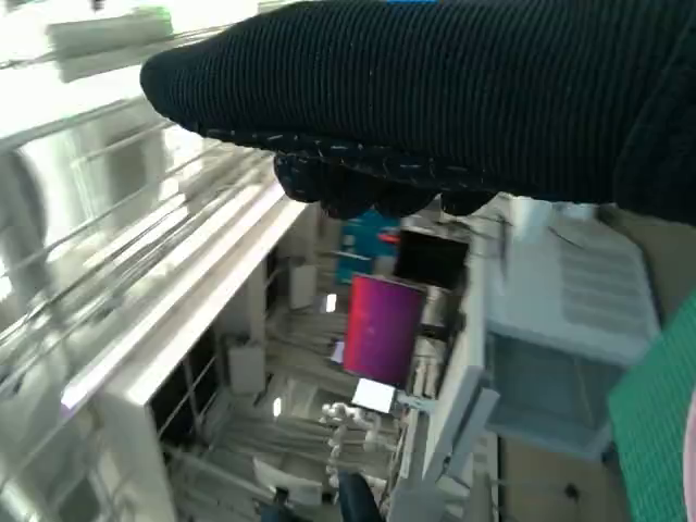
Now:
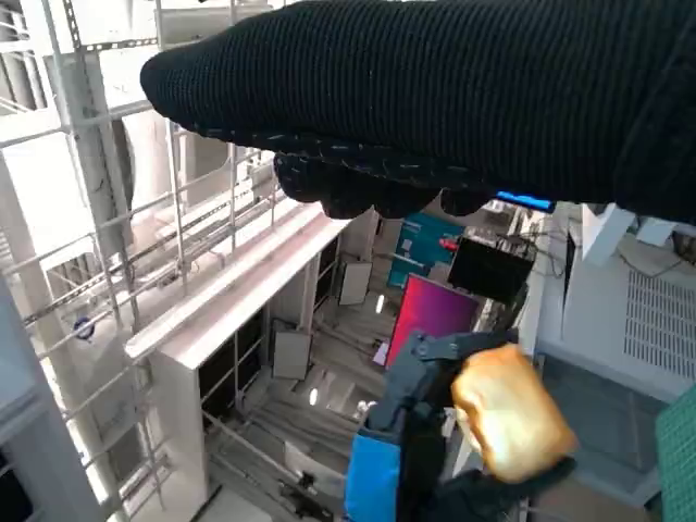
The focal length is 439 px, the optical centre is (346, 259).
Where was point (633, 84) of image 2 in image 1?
on the gripper
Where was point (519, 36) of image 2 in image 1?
on the gripper
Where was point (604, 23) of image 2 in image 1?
on the gripper
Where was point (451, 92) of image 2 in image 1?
on the gripper
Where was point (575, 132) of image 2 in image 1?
on the gripper
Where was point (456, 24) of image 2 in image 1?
on the gripper
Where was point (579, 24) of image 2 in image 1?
on the gripper
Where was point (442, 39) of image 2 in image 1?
on the gripper
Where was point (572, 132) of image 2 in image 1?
on the gripper
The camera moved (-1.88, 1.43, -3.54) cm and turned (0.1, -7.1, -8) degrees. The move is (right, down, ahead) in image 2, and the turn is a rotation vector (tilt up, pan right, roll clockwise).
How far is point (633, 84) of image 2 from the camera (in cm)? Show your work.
In image 1: it moves with the camera, so can't triangulate
Estimated depth: about 5.9 cm
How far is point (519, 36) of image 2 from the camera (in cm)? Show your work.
In image 1: it moves with the camera, so can't triangulate
Estimated depth: about 6.5 cm
